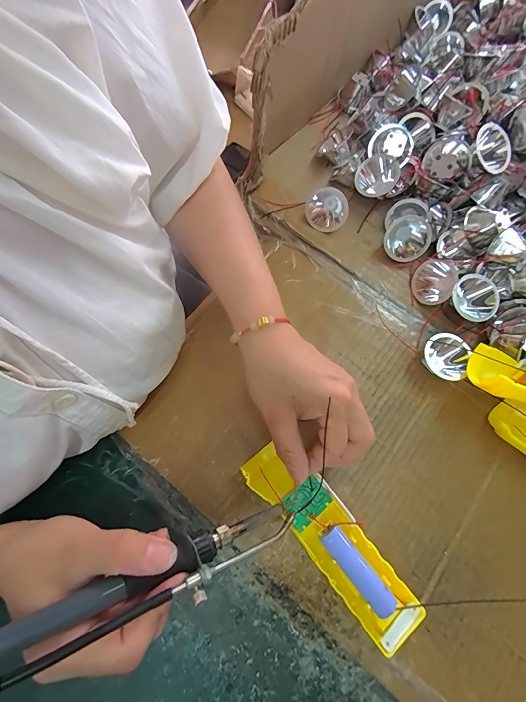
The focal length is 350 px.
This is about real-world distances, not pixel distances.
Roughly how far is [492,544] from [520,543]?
0.023 meters

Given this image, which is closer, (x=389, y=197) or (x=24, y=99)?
(x=24, y=99)

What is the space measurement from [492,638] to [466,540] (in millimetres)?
62

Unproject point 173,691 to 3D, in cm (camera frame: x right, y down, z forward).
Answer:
(-6.2, 23.5, 23.9)

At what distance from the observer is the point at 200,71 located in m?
0.234

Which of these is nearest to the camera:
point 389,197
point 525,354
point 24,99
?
point 24,99

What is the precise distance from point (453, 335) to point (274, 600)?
266 millimetres

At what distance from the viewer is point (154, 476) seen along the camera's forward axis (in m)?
0.293

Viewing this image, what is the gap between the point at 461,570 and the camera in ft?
0.876

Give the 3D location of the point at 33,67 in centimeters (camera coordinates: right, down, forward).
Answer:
(-9.5, -11.7, 14.4)

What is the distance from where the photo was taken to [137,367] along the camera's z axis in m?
0.256

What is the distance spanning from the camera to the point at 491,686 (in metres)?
0.238

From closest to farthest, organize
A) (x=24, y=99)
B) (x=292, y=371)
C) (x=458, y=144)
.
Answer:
(x=24, y=99), (x=292, y=371), (x=458, y=144)

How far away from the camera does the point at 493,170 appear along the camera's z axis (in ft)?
1.043

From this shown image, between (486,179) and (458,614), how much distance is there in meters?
0.374

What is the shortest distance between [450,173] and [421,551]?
1.067 ft

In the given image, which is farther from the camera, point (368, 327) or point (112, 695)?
point (368, 327)

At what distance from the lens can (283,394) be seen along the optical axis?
0.237m

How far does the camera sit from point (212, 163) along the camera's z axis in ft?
0.868

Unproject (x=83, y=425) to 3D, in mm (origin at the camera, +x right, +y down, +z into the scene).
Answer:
(-122, 51, 236)

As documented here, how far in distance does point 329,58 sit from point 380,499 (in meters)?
0.438

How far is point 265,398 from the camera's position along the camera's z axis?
0.244m

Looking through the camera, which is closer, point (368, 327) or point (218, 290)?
point (218, 290)
